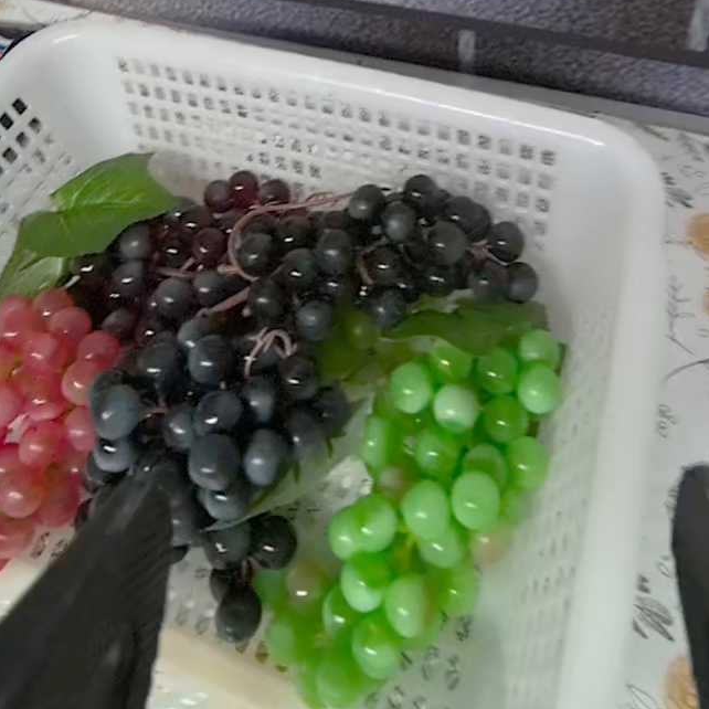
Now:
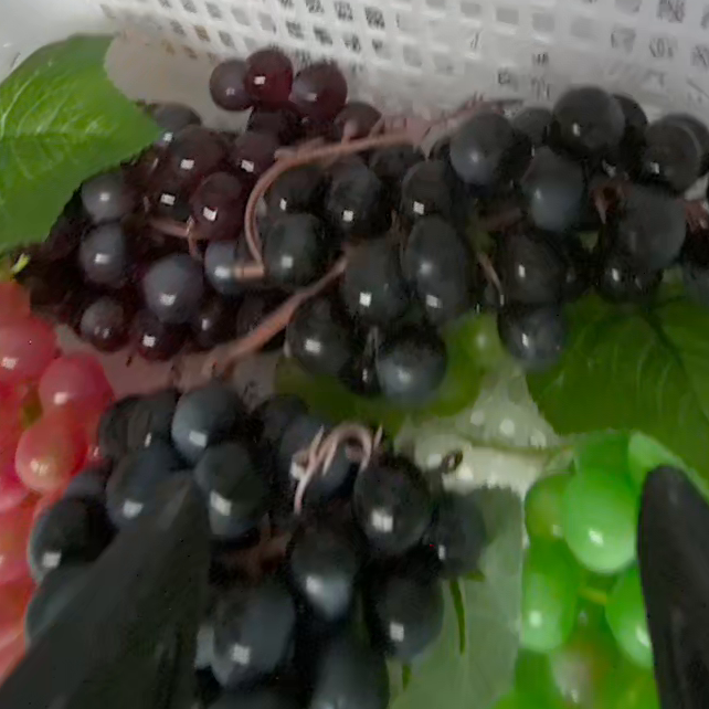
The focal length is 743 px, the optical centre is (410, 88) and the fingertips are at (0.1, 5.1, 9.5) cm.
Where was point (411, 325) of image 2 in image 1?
[318, 293]
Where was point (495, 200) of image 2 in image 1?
[369, 234]
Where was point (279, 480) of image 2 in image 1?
[238, 359]
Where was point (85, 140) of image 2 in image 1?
[130, 206]
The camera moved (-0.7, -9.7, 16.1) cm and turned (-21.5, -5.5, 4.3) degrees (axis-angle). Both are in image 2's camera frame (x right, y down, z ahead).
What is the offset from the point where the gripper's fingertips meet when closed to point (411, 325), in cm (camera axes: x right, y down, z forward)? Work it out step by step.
In image 1: (318, 293)
Lens distortion: small
With the camera's turn undone = (318, 293) rotated by (21.5, 5.5, -4.3) degrees = (397, 12)
Shift in y = 12 - 325 = -313 px
Pixels from centre = 12 - 88 = -76 px
Depth = (focal length · move down - pixels from centre · move ahead) / shift = (743 · (-9.7) - (-76) · 16.1) / (-313) = (-7207.1 - (-1223.6)) / (-313) = -5983.5 / (-313) = 19.1 cm
Right of the camera ≈ 0.0 cm
Down from the camera ≈ 5.7 cm
From the fingertips = (right, down, depth) - fingertips = (0.0, 5.7, 19.1) - (0.1, 5.1, 9.5) = (-0.1, 0.6, 9.6) cm
If I closed now, would that point be between the fingertips? no
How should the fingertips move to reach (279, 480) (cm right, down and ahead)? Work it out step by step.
In image 1: (238, 359)
Lens distortion: small
With the camera's turn undone = (238, 359) rotated by (21.5, 5.5, -4.3) degrees = (330, 76)
Shift in y = 76 - 480 = -404 px
Pixels from centre = 76 - 88 = -12 px
Depth = (focal length · move down - pixels from centre · move ahead) / shift = (743 · (-9.7) - (-12) · 16.1) / (-404) = (-7207.1 - (-193.2)) / (-404) = -7013.9 / (-404) = 17.4 cm
Right of the camera ≈ -3.1 cm
Down from the camera ≈ 8.6 cm
From the fingertips = (right, down, depth) - fingertips = (-3.1, 8.6, 17.4) - (0.1, 5.1, 9.5) = (-3.2, 3.5, 7.9) cm
If I closed now, would that point be between the fingertips? no
